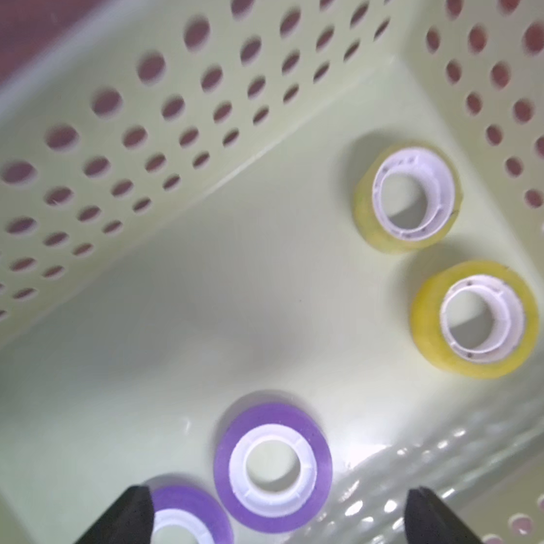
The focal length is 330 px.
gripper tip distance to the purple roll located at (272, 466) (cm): 6.1
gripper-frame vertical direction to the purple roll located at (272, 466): down
